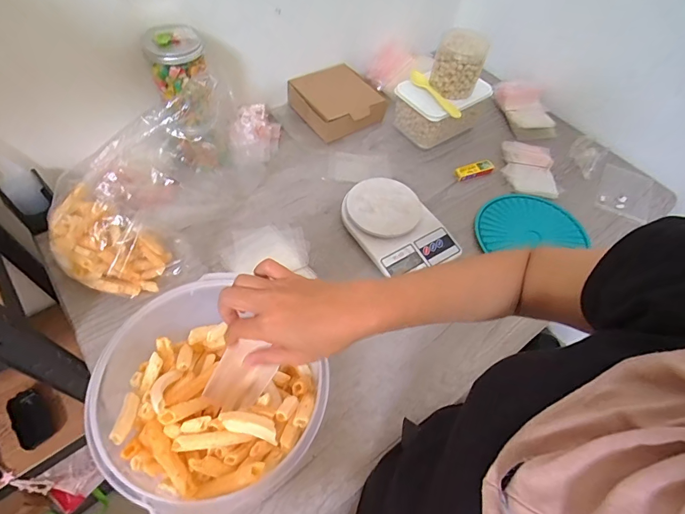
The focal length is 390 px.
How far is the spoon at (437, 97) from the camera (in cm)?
80.7
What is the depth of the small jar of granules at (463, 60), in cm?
78.8
